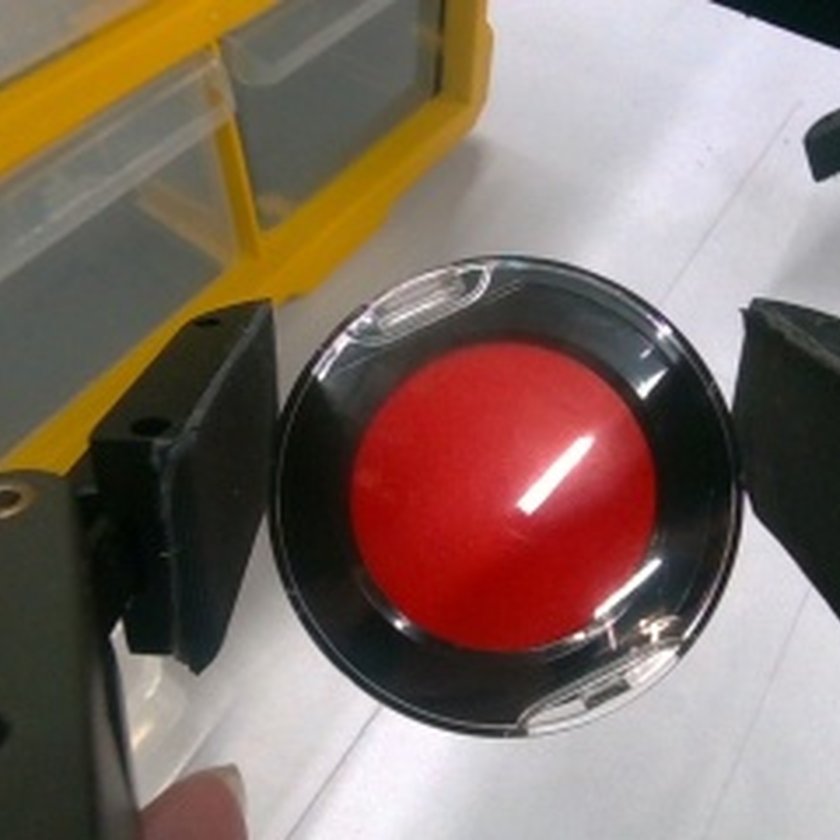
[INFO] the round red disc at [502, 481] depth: 8.8 cm
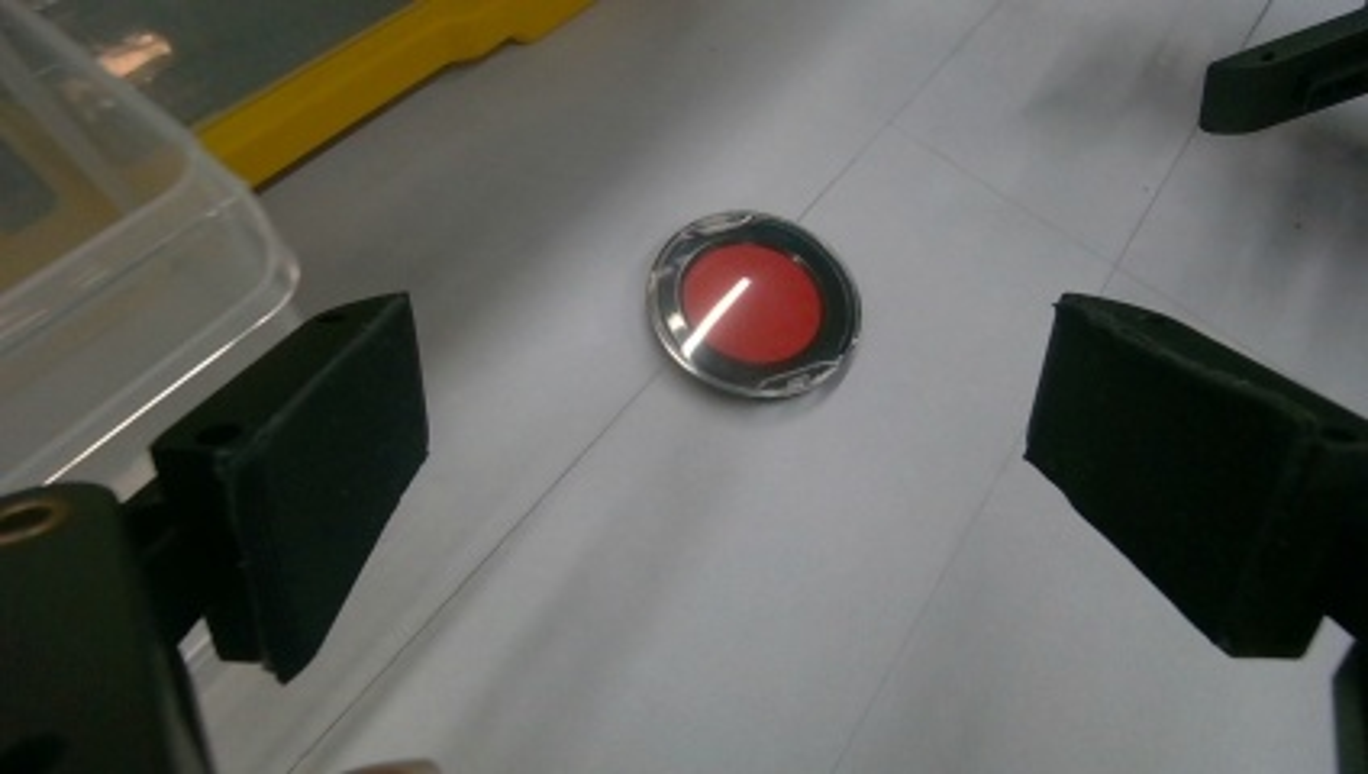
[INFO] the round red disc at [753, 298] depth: 20.3 cm
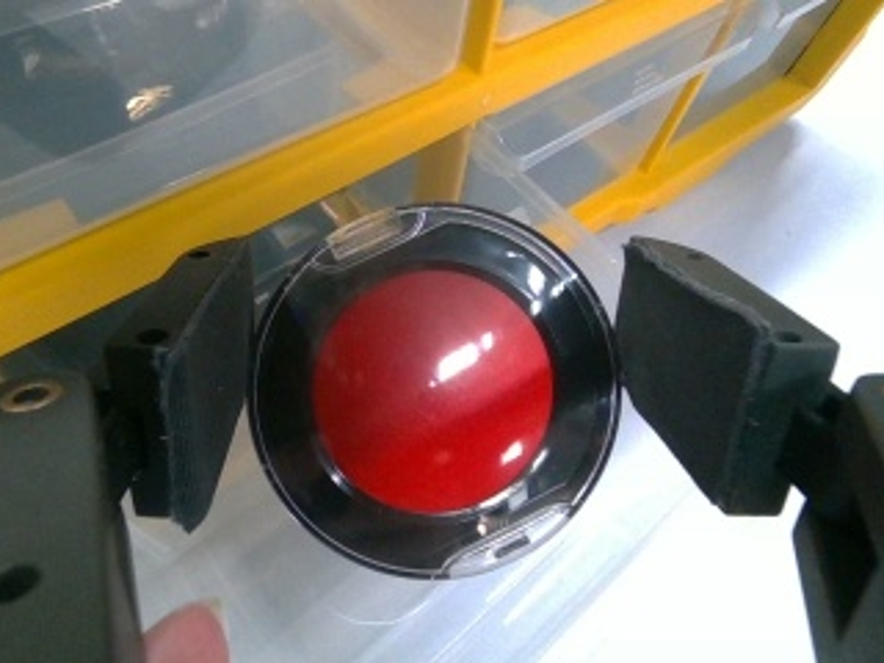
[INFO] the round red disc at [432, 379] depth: 8.8 cm
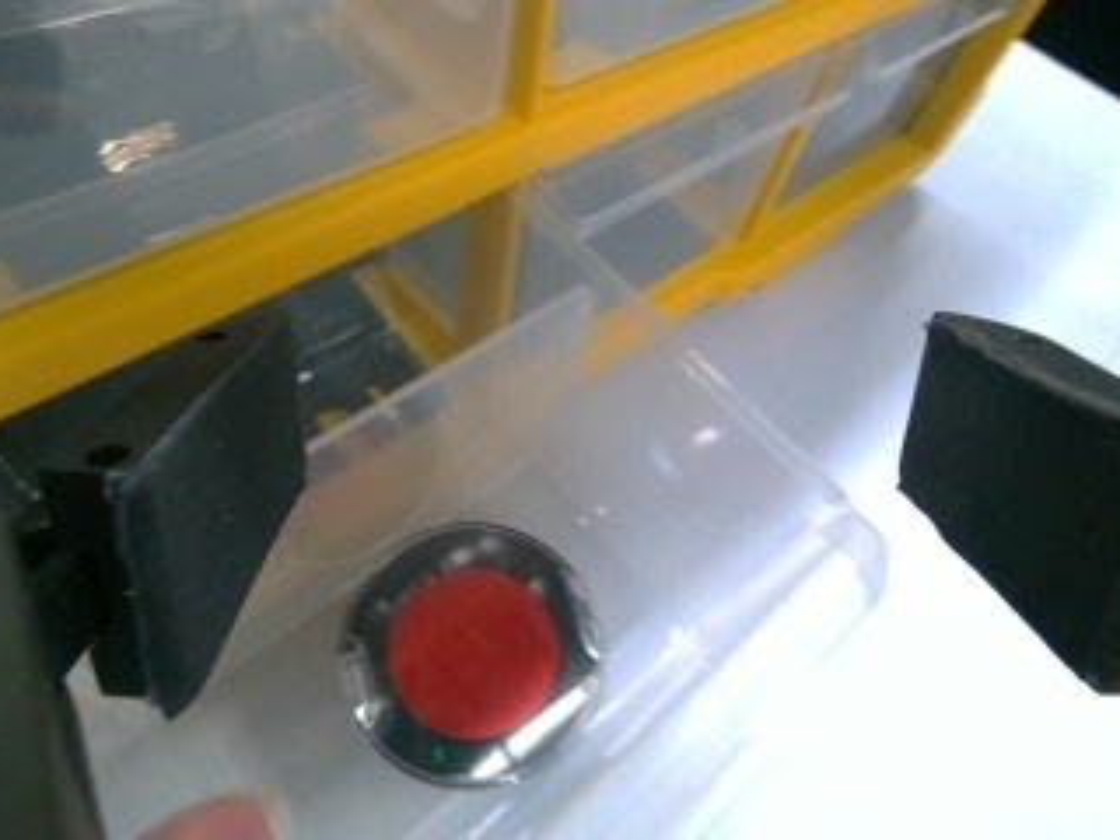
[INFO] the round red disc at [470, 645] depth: 17.3 cm
